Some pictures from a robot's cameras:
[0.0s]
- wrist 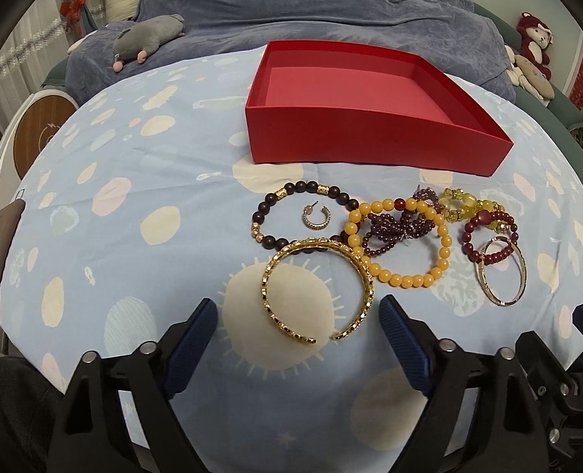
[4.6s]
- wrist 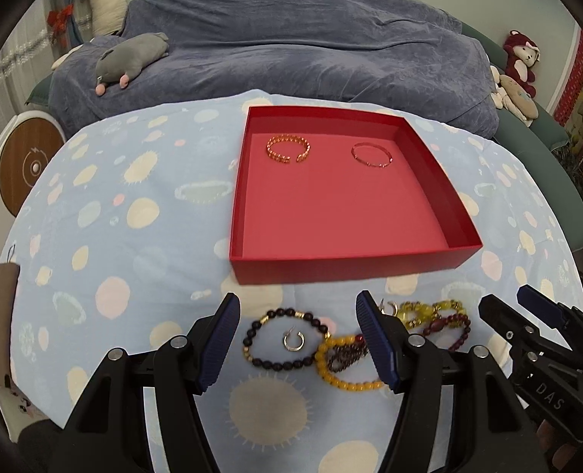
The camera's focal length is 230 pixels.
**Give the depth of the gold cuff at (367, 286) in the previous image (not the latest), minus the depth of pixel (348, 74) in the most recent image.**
-0.580 metres

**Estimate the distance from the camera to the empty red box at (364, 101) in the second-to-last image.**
0.232 metres

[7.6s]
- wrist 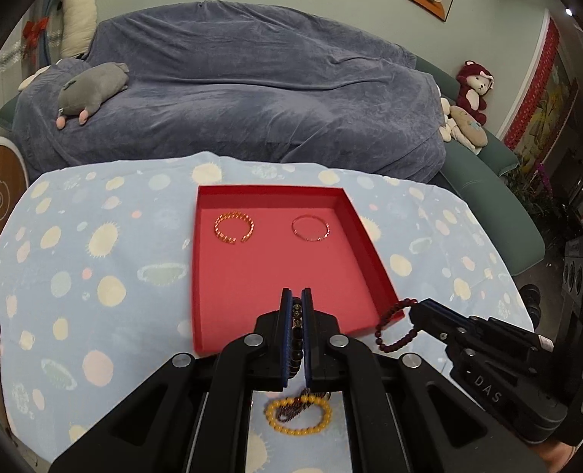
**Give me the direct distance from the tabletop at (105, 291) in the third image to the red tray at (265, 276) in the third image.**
0.227 metres

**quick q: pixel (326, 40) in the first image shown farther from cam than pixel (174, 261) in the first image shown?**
yep

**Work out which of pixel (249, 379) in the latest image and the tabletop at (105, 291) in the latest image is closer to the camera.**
pixel (249, 379) in the latest image

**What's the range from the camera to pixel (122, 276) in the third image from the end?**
0.130 metres

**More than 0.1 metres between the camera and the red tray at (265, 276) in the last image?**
yep

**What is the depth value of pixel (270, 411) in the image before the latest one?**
0.145 metres

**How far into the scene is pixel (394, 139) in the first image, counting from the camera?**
0.151 metres

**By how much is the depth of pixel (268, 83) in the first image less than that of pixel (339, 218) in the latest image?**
0.152 metres

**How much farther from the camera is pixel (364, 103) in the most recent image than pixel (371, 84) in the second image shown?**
0.322 metres

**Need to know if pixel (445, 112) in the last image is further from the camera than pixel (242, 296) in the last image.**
yep

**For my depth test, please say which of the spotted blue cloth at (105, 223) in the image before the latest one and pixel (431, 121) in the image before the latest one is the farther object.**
pixel (431, 121) in the image before the latest one

